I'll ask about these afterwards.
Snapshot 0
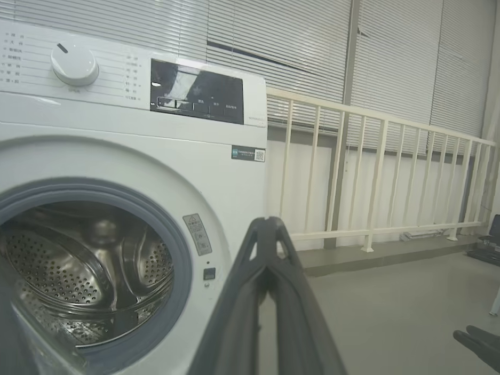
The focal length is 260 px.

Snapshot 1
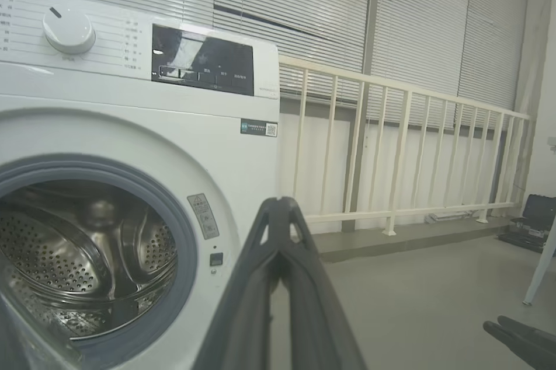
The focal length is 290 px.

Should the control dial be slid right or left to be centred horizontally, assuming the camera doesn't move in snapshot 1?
Right
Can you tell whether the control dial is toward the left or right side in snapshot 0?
Left
